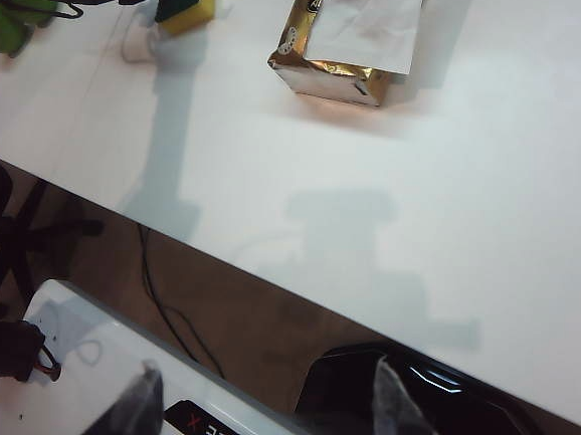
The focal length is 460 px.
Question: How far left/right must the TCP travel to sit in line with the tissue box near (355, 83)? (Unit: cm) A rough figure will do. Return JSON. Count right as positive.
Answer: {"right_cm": 4}

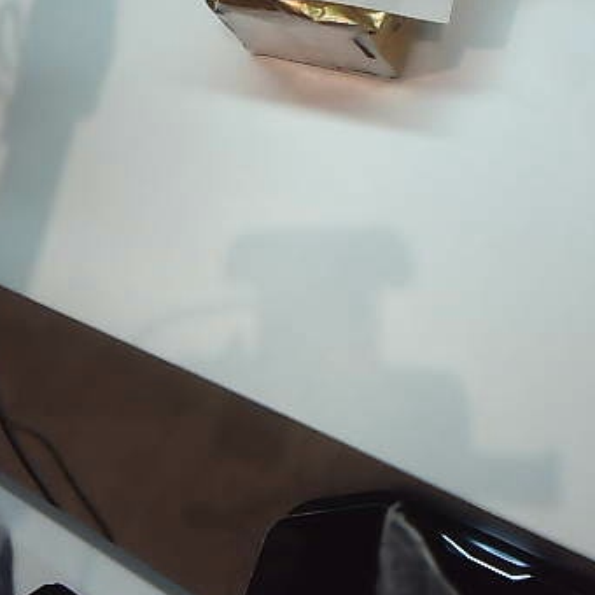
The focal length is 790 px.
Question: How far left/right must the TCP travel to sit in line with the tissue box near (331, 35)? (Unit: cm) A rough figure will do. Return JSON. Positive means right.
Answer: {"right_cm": 3}

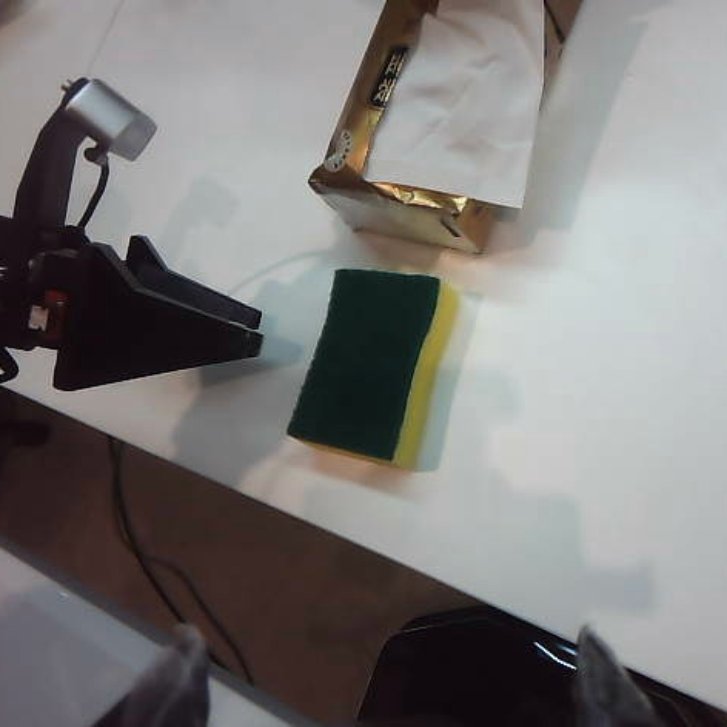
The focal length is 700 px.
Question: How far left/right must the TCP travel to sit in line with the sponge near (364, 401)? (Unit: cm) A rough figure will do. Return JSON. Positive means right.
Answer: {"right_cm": -5}

